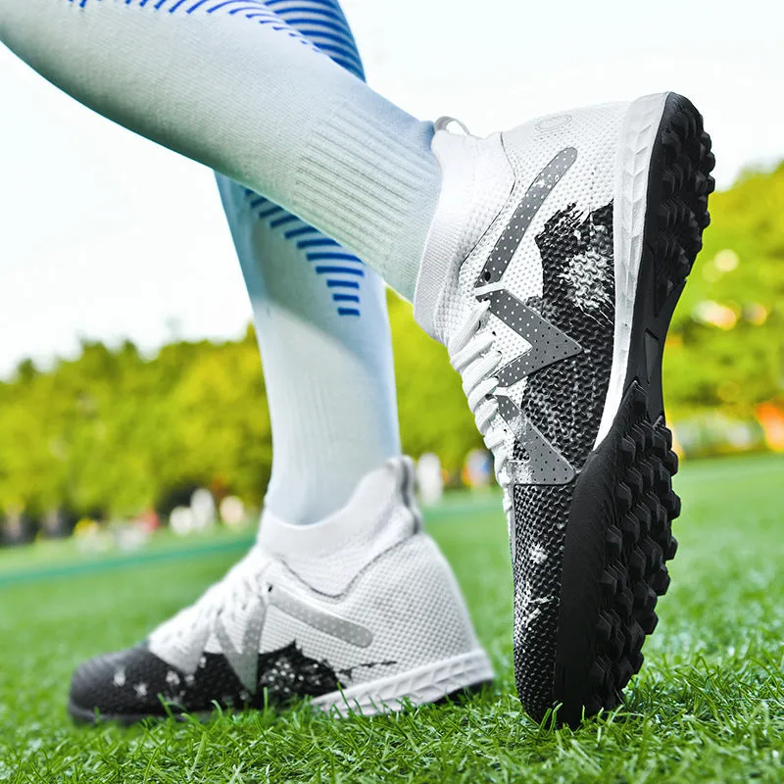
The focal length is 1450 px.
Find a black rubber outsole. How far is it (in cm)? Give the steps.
Position in the image: (632, 451)
Edges: (578, 720), (691, 108)
Size in the image = √((691 − 578)² + (720 − 108)²) = 622 px
Physical size ≈ 26.3 cm
Distance from the camera = focal length × physical size / size in the image = 1450 × 26.3 / 622 = 61.3 cm
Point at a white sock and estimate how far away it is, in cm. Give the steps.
Position in the image: (316, 356)
Edges: (271, 203), (345, 500)
Size in the image = √((345 − 271)² + (500 − 203)²) = 306 px
Physical size ≈ 16.8 cm
Distance from the camera = focal length × physical size / size in the image = 1450 × 16.8 / 306 = 79.6 cm
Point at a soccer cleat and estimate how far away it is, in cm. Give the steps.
Position in the image: (571, 367)
Edges: (566, 113), (576, 720)
Size in the image = √((576 − 566)² + (720 − 113)²) = 607 px
Physical size ≈ 26.0 cm
Distance from the camera = focal length × physical size / size in the image = 1450 × 26.0 / 607 = 62.1 cm
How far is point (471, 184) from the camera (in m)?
0.637
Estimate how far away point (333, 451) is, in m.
0.789
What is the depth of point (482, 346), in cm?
63.7
